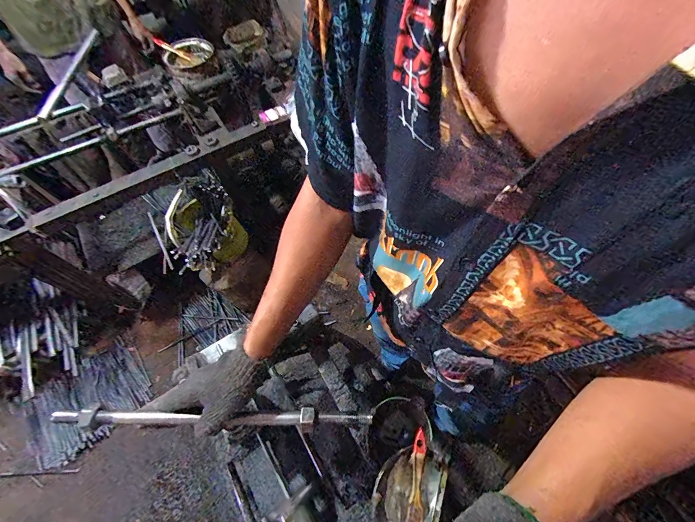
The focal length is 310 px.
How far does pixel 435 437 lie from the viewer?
546 mm

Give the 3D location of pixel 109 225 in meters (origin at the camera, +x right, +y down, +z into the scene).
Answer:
(-0.964, -0.143, 1.260)

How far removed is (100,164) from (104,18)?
21.89 inches

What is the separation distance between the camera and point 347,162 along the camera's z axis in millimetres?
306

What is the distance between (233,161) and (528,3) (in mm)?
1203

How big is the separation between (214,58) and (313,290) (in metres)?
1.128

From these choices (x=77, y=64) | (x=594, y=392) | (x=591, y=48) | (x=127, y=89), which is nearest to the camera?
(x=591, y=48)

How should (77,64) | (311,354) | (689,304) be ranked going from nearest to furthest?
(689,304)
(311,354)
(77,64)

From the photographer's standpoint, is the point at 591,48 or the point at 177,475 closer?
the point at 591,48

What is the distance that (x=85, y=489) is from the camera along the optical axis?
46.31 inches

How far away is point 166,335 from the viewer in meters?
1.470

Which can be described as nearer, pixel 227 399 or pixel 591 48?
pixel 591 48

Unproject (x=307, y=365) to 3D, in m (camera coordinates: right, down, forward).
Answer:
(-0.092, 0.243, 0.722)

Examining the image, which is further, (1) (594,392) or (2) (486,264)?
(1) (594,392)

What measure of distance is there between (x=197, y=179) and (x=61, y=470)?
1.244 metres

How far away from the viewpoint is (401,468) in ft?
1.725

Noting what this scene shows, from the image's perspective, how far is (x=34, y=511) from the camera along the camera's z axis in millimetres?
1138

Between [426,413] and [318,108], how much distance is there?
1.744ft

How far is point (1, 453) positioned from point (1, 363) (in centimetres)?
49.0

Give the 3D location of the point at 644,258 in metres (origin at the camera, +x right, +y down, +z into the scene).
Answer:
(0.157, -0.001, 0.165)

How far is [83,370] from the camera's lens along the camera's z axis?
130.5 cm

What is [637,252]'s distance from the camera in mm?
165

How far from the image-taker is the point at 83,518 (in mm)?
1128
